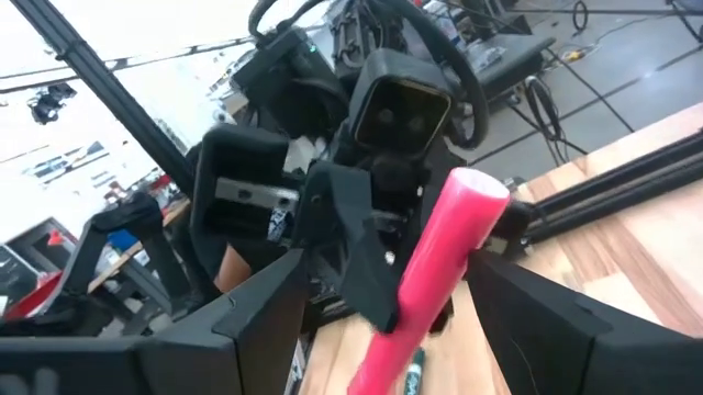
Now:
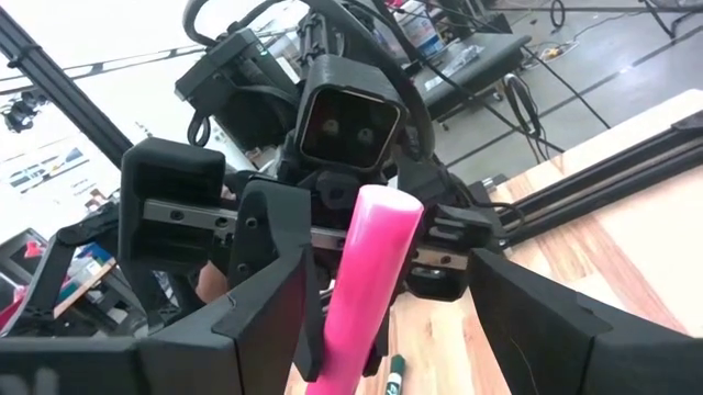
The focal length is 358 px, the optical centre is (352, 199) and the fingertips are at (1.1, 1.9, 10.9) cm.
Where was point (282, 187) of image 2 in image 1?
[346, 168]
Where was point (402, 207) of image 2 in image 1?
[489, 191]
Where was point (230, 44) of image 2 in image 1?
[284, 40]
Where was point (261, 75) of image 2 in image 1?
[311, 69]
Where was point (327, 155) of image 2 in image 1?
[379, 142]
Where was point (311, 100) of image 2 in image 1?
[370, 90]
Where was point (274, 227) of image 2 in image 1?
[339, 203]
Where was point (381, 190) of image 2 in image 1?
[470, 172]
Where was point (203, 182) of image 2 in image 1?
[269, 164]
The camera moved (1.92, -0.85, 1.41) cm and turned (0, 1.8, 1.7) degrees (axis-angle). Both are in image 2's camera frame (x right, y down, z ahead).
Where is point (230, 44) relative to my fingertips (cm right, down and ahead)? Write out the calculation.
In image 1: (284, 40)
Lens distortion: small
With the camera's turn undone = (284, 40) rotated by (0, -1.8, -1.7) degrees = (268, 41)
Disparity in x = 268 - 230 = 38 px
Pixels from centre = 268 - 352 = -84 px
Depth = (focal length * move right - pixels from centre * move ahead) / disparity = (358 * 1.92 - (-84) * 1.41) / 38 = (687.36 - (-118.44)) / 38 = 805.8 / 38 = 21.2 cm
Right of the camera = (x - centre x) * depth / focal length = (230 - 352) * 21.2 / 358 = -7.2 cm
Down from the camera = (y - centre y) * depth / focal length = (44 - 199) * 21.2 / 358 = -9.2 cm
Offset = (right, down, depth) - fingertips = (-7.2, -9.2, 21.2) - (1.1, 1.9, 10.9) = (-8.3, -11.1, 10.3) cm
Between the fingers? no
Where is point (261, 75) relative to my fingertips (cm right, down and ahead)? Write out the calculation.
In image 1: (311, 69)
Lens distortion: small
With the camera's turn undone = (311, 69) rotated by (0, -1.8, -1.7) degrees = (296, 70)
Disparity in x = 296 - 261 = 35 px
Pixels from centre = 296 - 352 = -56 px
Depth = (focal length * move right - pixels from centre * move ahead) / disparity = (358 * 1.92 - (-56) * 1.41) / 35 = (687.36 - (-78.96)) / 35 = 766.32 / 35 = 21.9 cm
Right of the camera = (x - centre x) * depth / focal length = (261 - 352) * 21.9 / 358 = -5.6 cm
Down from the camera = (y - centre y) * depth / focal length = (75 - 199) * 21.9 / 358 = -7.6 cm
Offset = (right, down, depth) - fingertips = (-5.6, -7.6, 21.9) - (1.1, 1.9, 10.9) = (-6.7, -9.5, 11.0) cm
Between the fingers? no
